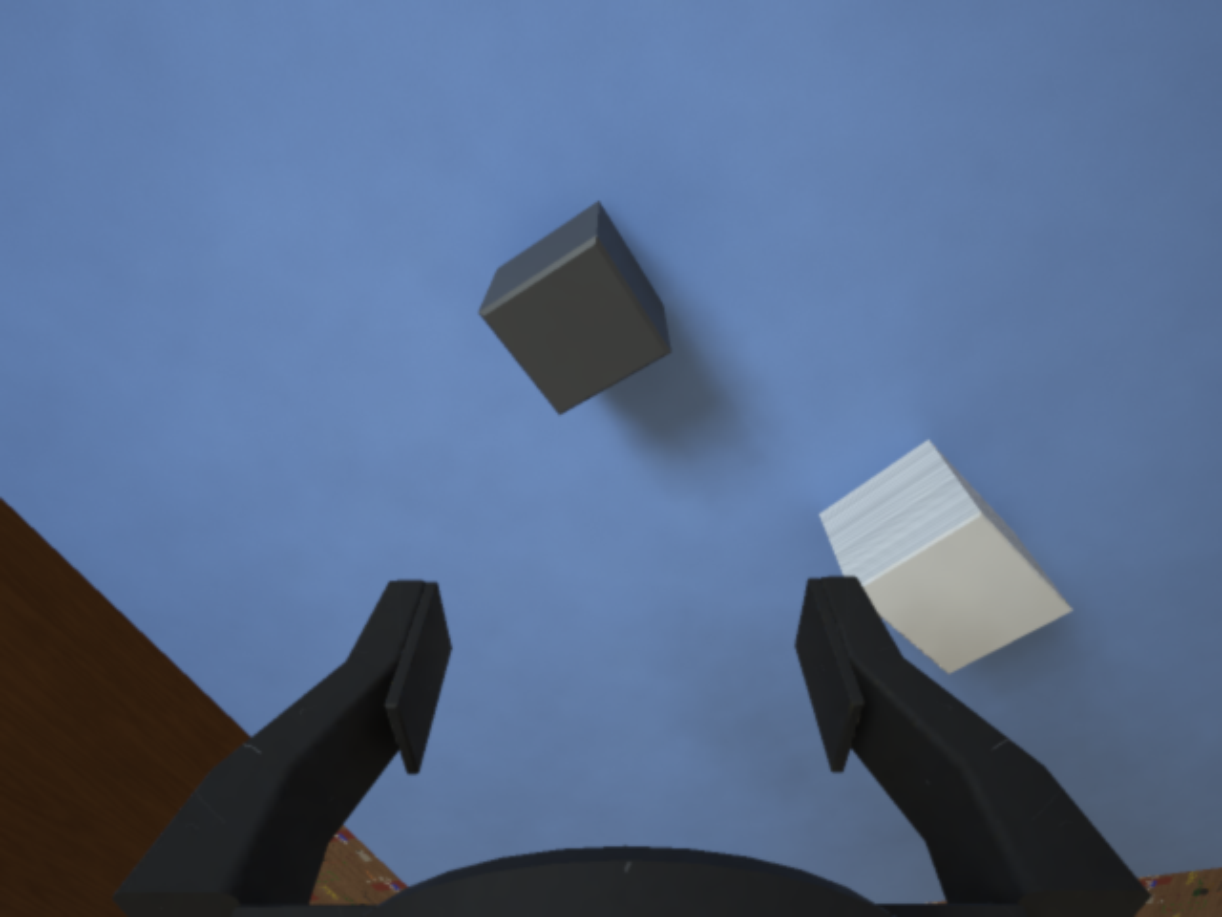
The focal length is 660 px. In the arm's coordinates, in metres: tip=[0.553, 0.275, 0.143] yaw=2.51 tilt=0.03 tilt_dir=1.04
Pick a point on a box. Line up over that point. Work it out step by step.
Box: at (940, 560)
Going straight down, the gripper lands at: (619, 395)
Offset right in the image ≈ 0.099 m
Offset up in the image ≈ -0.037 m
Image right, in the arm's axes = (cos(yaw), sin(yaw)) = (cos(2.51), sin(2.51)) = (-0.807, 0.590)
Image up, in the arm's axes = (-sin(yaw), cos(yaw)) = (-0.590, -0.807)
Move = offset right × image right + offset up × image up = 0.099 × (-0.807, 0.590) + (-0.037) × (-0.590, -0.807) = (-0.058, 0.088) m
New position = tip + move = (0.553, 0.275) + (-0.058, 0.088) = (0.495, 0.363) m
Length of the move = √((-0.058)² + 0.088²) = 0.105 m
Lined up to begin with (within 0.02 m)? 0.105 ≥ 0.02, so no
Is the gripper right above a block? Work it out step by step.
Block: at (577, 310)
Going straight down, the gripper lands at: (619, 395)
Offset right in the image ≈ -0.010 m
Offset up in the image ≈ 0.044 m
Image right, in the arm's axes = (cos(yaw), sin(yaw)) = (cos(2.51), sin(2.51)) = (-0.807, 0.590)
Image up, in the arm's axes = (-sin(yaw), cos(yaw)) = (-0.590, -0.807)
Move = offset right × image right + offset up × image up = -0.010 × (-0.807, 0.590) + 0.044 × (-0.590, -0.807) = (-0.018, -0.041) m
New position = tip + move = (0.553, 0.275) + (-0.018, -0.041) = (0.535, 0.234) m
Length of the move = √((-0.018)² + (-0.041)²) = 0.045 m
Lined up (within 0.02 m)? 0.045 ≥ 0.02, so no
